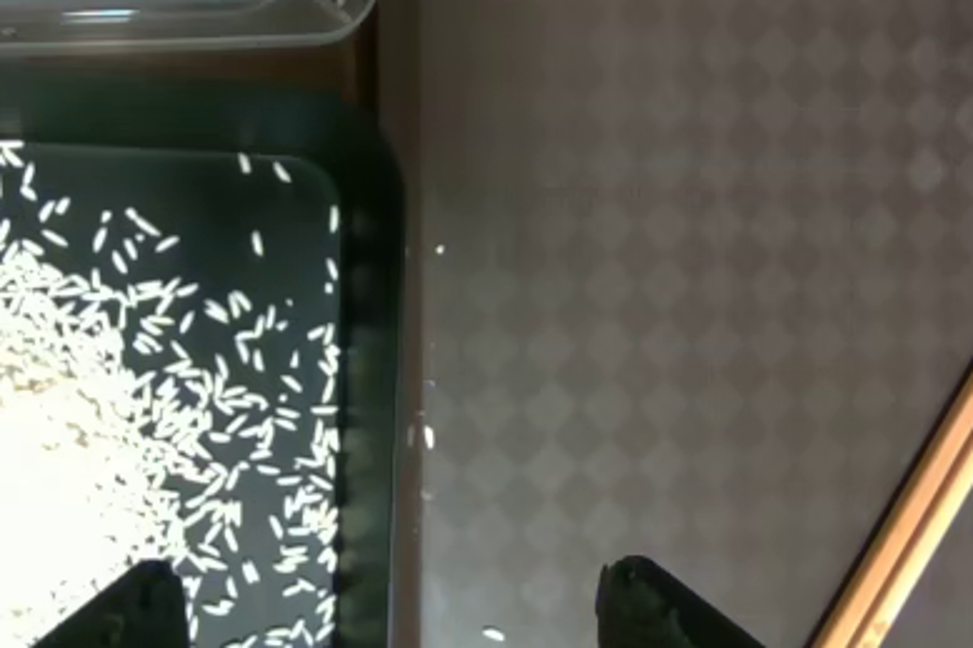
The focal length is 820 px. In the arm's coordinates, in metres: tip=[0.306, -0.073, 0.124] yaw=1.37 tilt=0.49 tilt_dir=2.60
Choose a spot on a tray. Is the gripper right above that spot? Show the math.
Tray: pixel (366, 439)
Spot straight below the gripper: (297, 435)
Gap right in the picture ≈ 0.019 m
Gap up in the picture ≈ -0.001 m
Picture right, in the arm's axes = (cos(yaw), sin(yaw)) = (cos(1.37), sin(1.37)) = (0.199, 0.980)
Picture up, in the arm's axes = (-sin(yaw), cos(yaw)) = (-0.980, 0.199)
Move = gap right × picture right + gap up × picture up = 0.019 × (0.199, 0.980) + (-0.001) × (-0.980, 0.199) = (0.005, 0.018) m
New position = tip + move = (0.306, -0.073) + (0.005, 0.018) = (0.311, -0.055) m
Length of the move = √(0.005² + 0.018²) = 0.019 m
Lined up (within 0.02 m)? 0.019 < 0.02, so yes
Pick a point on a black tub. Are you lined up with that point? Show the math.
Black tub: pixel (361, 364)
Spot straight below the gripper: (297, 435)
Gap right in the picture ≈ 0.017 m
Gap up in the picture ≈ 0.020 m
Picture right, in the arm's axes = (cos(yaw), sin(yaw)) = (cos(1.37), sin(1.37)) = (0.199, 0.980)
Picture up, in the arm's axes = (-sin(yaw), cos(yaw)) = (-0.980, 0.199)
Move = gap right × picture right + gap up × picture up = 0.017 × (0.199, 0.980) + 0.020 × (-0.980, 0.199) = (-0.016, 0.021) m
New position = tip + move = (0.306, -0.073) + (-0.016, 0.021) = (0.290, -0.052) m
Length of the move = √((-0.016)² + 0.021²) = 0.026 m
Lined up (within 0.02 m)? 0.026 ≥ 0.02, so no
